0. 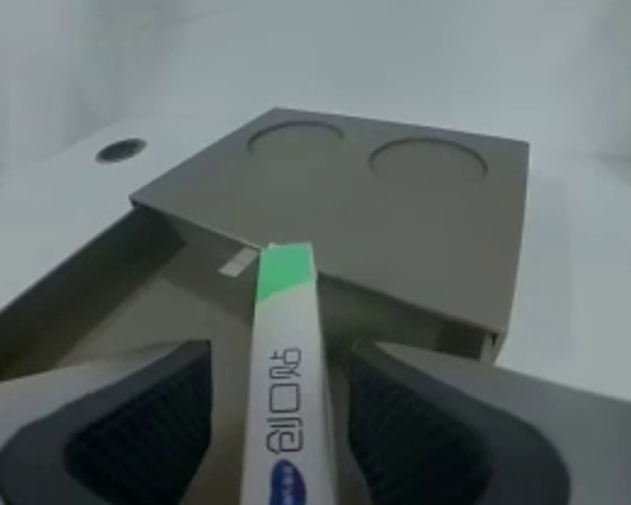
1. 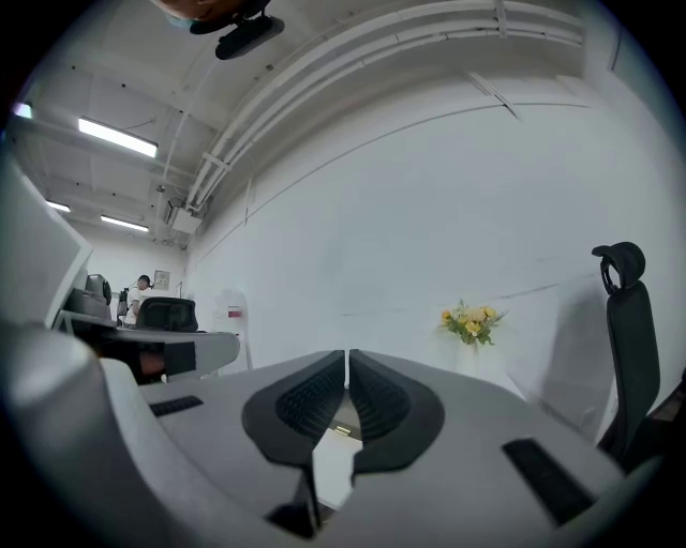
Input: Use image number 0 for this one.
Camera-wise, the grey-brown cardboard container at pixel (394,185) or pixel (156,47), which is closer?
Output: grey-brown cardboard container at pixel (394,185)
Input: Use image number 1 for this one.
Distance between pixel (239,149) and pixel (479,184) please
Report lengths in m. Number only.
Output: 2.041
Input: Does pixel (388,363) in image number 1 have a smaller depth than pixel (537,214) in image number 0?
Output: yes
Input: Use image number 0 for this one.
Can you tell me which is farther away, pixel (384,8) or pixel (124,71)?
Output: pixel (124,71)
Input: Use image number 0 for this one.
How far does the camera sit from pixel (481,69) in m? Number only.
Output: 0.297
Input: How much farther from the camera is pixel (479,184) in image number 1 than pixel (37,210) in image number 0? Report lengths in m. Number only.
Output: 0.228
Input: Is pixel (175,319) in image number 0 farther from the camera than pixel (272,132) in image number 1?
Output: no
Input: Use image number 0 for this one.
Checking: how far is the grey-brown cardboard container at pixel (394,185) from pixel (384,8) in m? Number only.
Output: 0.197
